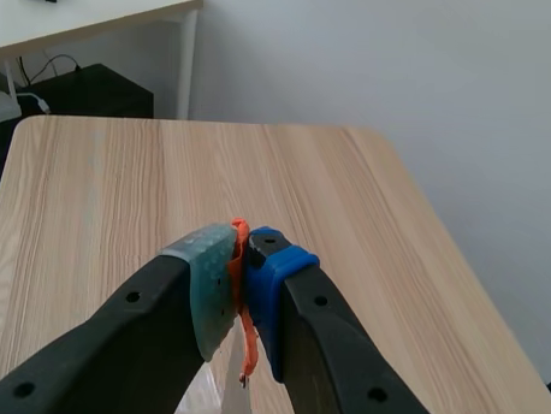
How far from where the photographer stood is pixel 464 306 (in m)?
0.58

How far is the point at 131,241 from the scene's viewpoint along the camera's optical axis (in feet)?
1.85

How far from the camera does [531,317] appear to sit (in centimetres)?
108.1

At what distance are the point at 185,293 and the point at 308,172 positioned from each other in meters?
0.64

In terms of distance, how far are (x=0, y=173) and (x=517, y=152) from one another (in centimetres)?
108.3

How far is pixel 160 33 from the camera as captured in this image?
1.28m

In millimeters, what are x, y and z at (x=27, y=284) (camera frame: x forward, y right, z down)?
(494, -262, 82)

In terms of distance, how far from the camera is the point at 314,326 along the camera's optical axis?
0.08 m

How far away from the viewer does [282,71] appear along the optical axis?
45.74 inches

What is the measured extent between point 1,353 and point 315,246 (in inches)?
14.46

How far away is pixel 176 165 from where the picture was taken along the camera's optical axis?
68.5 centimetres

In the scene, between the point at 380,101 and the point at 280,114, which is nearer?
the point at 380,101

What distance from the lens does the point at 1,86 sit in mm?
1093

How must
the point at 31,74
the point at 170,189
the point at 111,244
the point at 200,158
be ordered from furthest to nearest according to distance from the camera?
the point at 31,74 > the point at 200,158 > the point at 170,189 > the point at 111,244

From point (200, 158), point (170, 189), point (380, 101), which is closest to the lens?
point (170, 189)

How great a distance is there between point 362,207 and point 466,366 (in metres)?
0.27

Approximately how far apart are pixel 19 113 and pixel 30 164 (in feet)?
1.91

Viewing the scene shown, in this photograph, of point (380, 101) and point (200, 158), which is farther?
point (380, 101)

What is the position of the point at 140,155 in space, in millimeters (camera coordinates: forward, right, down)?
(687, -195, -73)

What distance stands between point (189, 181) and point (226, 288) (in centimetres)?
55.9

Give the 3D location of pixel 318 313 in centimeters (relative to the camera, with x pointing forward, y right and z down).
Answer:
(8.4, 0.8, 1.9)

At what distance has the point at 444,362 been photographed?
511 mm

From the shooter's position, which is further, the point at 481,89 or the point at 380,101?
the point at 380,101
